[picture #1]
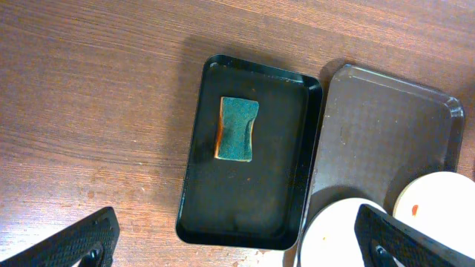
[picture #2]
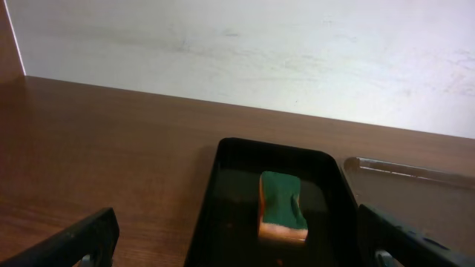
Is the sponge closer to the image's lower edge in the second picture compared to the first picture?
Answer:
yes
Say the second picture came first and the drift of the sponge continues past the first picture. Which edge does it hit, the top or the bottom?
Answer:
the top
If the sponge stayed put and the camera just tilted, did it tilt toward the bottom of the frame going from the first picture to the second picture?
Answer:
no
